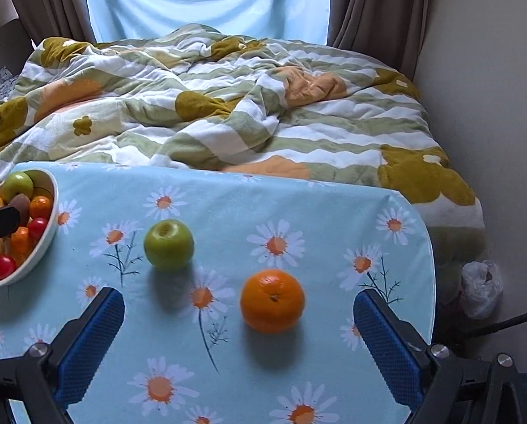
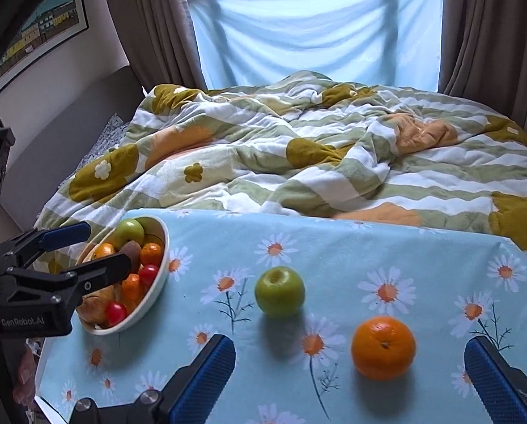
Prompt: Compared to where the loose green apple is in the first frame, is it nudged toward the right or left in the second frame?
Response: right

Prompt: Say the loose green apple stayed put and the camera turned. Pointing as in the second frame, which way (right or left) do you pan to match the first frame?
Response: right

